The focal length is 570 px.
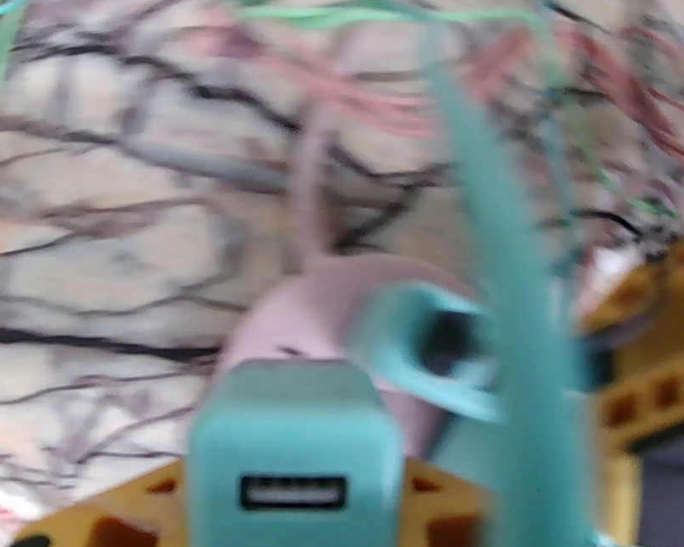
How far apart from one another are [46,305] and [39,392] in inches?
1.29

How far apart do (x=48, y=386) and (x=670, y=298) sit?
202 millimetres

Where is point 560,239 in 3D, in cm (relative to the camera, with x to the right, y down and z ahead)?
(9.2, -1.2, 22.3)

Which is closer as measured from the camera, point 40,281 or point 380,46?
point 40,281

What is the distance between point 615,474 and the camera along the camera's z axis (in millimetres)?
102

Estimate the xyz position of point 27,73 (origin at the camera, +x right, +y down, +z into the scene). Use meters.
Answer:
(-0.122, -0.076, 0.184)

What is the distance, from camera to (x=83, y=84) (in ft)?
0.618

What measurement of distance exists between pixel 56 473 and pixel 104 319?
6.4 cm

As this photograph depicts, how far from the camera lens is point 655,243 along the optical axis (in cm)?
23.4

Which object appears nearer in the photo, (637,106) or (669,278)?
(669,278)

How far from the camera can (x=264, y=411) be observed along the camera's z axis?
62mm

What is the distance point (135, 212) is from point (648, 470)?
177 mm

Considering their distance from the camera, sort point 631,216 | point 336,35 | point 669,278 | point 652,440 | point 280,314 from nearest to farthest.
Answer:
point 652,440 < point 669,278 < point 280,314 < point 336,35 < point 631,216

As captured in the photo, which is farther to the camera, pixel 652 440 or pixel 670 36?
pixel 670 36

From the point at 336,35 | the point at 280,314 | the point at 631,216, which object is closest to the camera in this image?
the point at 280,314

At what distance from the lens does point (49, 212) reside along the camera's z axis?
18.4 cm

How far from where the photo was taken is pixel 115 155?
0.190 meters

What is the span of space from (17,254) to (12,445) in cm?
7.3

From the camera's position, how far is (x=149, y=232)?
0.191 metres

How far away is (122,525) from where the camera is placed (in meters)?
0.067

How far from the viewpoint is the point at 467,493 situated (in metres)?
0.078

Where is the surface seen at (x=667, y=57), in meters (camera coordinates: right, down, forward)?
(0.178, -0.107, 0.246)

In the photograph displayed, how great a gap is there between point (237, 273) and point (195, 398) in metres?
0.047
